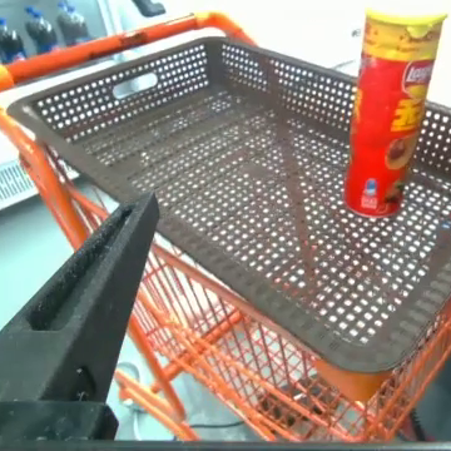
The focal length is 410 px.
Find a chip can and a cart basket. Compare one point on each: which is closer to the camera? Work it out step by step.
Chip can: pixel (392, 113), depth ≈ 35.4 cm
Cart basket: pixel (197, 75), depth ≈ 64.7 cm
Depths: 35.4 < 64.7
Answer: chip can
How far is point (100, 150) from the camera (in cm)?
53.1
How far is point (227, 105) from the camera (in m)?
0.61
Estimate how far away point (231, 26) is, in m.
0.66
